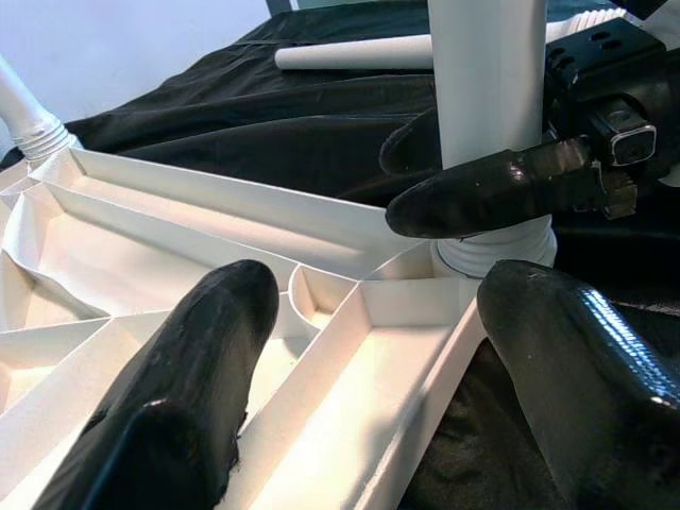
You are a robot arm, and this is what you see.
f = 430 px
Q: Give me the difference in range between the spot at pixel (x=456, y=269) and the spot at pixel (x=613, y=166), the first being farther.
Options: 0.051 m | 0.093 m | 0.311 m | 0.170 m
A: 0.051 m
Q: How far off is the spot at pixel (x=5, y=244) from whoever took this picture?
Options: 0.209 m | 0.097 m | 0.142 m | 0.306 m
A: 0.306 m
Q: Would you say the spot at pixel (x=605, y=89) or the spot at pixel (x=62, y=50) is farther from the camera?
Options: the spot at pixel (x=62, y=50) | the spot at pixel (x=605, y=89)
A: the spot at pixel (x=62, y=50)
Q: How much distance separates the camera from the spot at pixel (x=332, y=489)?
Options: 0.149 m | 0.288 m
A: 0.149 m
